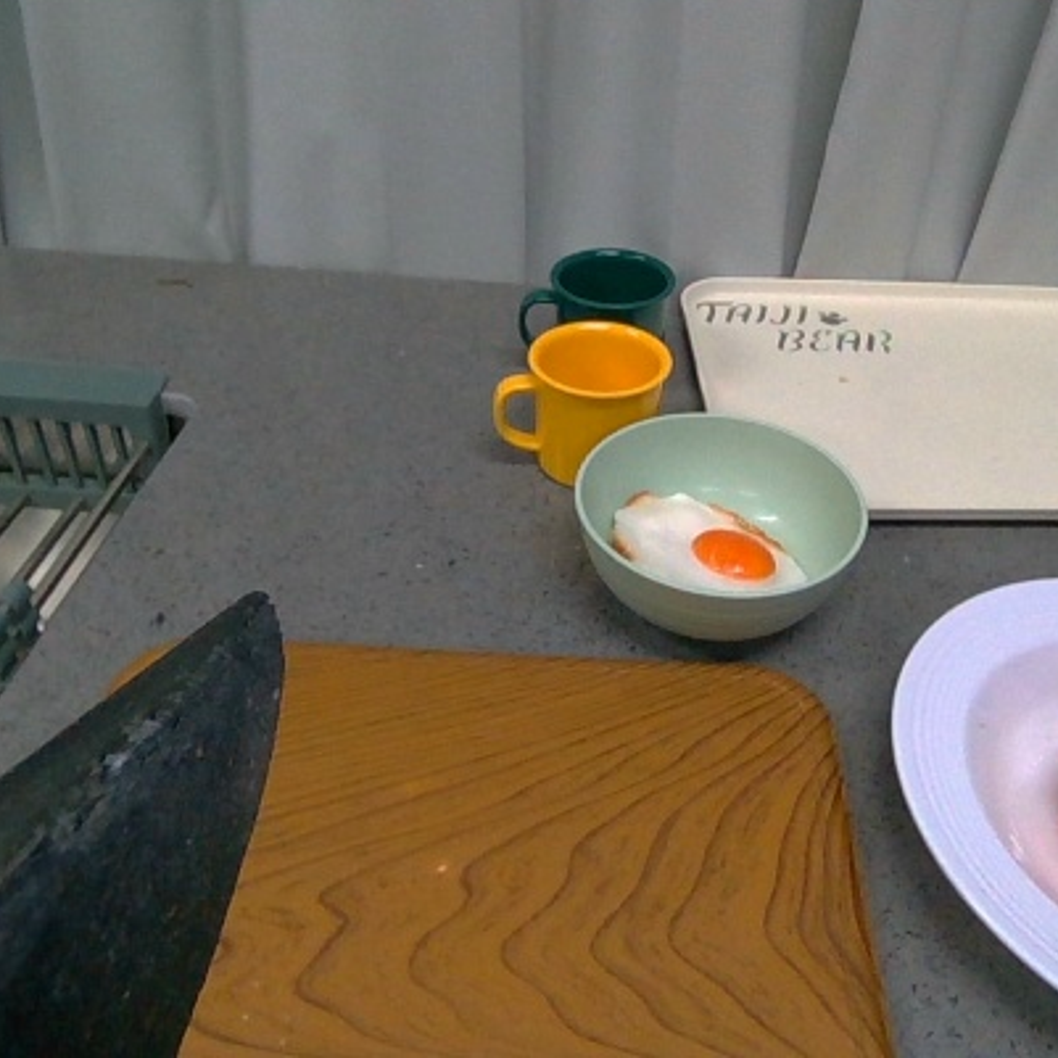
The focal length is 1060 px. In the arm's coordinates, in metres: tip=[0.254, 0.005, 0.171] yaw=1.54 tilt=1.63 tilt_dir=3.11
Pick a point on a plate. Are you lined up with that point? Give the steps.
Plate: at (961, 716)
Spot straight below the gripper: below the image
Gap right in the image ≈ 0.135 m
Gap up in the image ≈ 0.240 m
Image right, in the arm's axes = (cos(yaw), sin(yaw)) = (cos(1.54), sin(1.54)) = (0.031, 1.000)
Image up, in the arm's axes = (-sin(yaw), cos(yaw)) = (-1.000, 0.031)
Move = gap right × image right + gap up × image up = 0.135 × (0.031, 1.000) + 0.240 × (-1.000, 0.031) = (-0.236, 0.142) m
New position = tip + move = (0.254, 0.005) + (-0.236, 0.142) = (0.018, 0.147) m
Distance to move = √((-0.236)² + 0.142²) = 0.275 m
Lined up (within 0.02 m)? 0.275 ≥ 0.02, so no
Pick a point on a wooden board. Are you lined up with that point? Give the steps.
Wooden board: at (542, 850)
Spot straight below the gripper: below the image
Gap right in the image ≈ -0.029 m
Gap up in the image ≈ 0.185 m
Image right, in the arm's axes = (cos(yaw), sin(yaw)) = (cos(1.54), sin(1.54)) = (0.031, 1.000)
Image up, in the arm's axes = (-sin(yaw), cos(yaw)) = (-1.000, 0.031)
Move = gap right × image right + gap up × image up = -0.029 × (0.031, 1.000) + 0.185 × (-1.000, 0.031) = (-0.186, -0.023) m
New position = tip + move = (0.254, 0.005) + (-0.186, -0.023) = (0.068, -0.018) m
Distance to move = √((-0.186)² + (-0.023)²) = 0.187 m
Lined up (within 0.02 m)? 0.187 ≥ 0.02, so no
